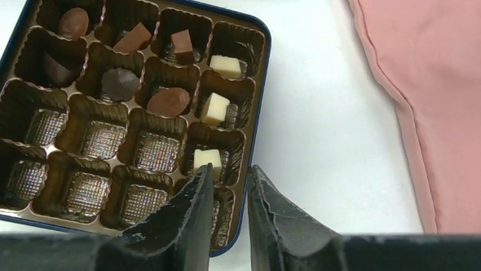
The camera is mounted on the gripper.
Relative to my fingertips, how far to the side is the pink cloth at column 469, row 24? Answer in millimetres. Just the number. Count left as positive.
-235
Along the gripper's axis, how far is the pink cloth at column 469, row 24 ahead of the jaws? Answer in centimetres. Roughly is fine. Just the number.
22
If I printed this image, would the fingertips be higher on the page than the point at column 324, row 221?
yes
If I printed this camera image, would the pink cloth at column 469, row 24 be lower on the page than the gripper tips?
no
